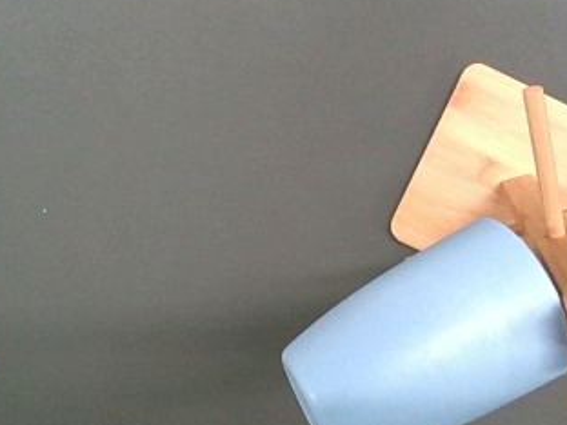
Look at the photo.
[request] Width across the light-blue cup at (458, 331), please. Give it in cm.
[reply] Somewhere near 7.0 cm.
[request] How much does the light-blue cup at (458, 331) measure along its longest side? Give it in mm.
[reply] 111 mm or so.
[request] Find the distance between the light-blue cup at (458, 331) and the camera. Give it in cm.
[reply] Roughly 27.8 cm.
